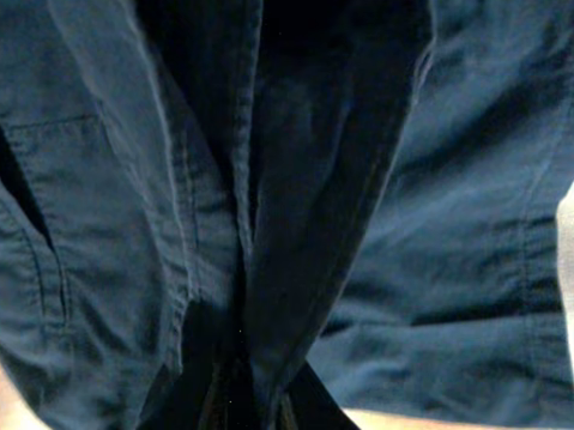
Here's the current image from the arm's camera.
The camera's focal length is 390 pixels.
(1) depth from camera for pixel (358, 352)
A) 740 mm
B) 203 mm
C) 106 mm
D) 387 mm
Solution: B)
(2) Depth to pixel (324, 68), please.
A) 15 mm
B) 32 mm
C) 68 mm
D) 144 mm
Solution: D)
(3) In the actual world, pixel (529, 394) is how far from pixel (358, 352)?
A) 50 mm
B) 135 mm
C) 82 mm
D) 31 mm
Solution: C)
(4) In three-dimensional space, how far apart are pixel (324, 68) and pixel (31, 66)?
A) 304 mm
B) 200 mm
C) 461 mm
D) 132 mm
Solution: D)
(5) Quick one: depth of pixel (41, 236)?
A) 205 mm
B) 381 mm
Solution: A)
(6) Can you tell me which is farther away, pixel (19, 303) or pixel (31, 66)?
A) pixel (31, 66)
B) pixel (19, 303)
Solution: B)
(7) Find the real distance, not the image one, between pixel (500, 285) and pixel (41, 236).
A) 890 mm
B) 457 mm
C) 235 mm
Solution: C)
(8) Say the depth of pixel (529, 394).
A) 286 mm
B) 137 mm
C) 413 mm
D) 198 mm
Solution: D)
